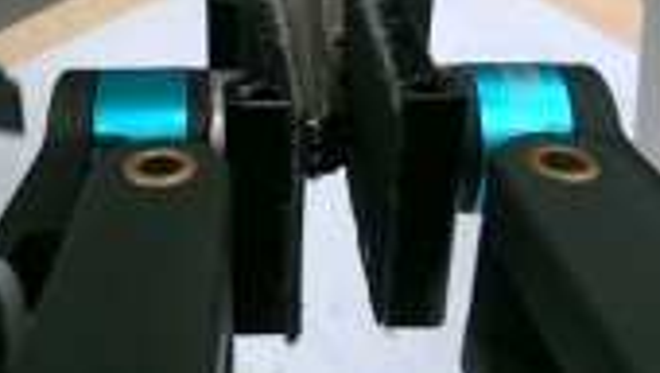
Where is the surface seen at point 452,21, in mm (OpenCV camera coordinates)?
(66, -90, 459)

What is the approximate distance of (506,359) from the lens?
0.082m

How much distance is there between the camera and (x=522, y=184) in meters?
0.075

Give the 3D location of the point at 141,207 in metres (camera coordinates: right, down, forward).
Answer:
(-0.015, 0.002, 0.069)

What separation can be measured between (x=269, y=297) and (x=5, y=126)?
10.66 inches

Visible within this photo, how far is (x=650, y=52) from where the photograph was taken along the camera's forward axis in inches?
9.16

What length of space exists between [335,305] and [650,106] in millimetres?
151

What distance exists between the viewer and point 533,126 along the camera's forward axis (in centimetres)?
8.8

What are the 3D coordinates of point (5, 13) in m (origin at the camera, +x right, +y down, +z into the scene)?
(-0.708, -0.375, 1.757)

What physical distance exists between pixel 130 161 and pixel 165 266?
0.015 meters

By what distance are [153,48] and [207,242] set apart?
447mm

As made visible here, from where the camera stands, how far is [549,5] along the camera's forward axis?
1.486 ft

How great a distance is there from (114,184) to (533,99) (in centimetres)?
4.4

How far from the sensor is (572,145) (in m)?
0.080

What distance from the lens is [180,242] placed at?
0.065m

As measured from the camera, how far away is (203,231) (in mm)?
67

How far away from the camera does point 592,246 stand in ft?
0.221
